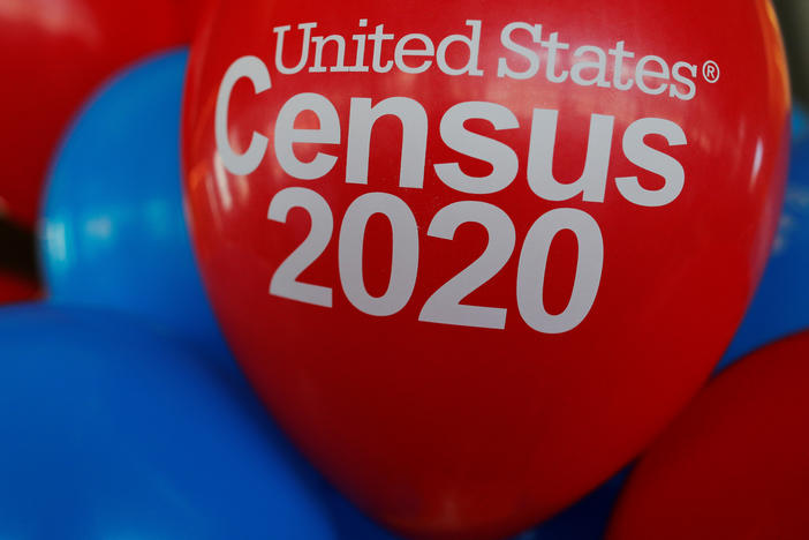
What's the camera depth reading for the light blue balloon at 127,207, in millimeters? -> 623 mm.
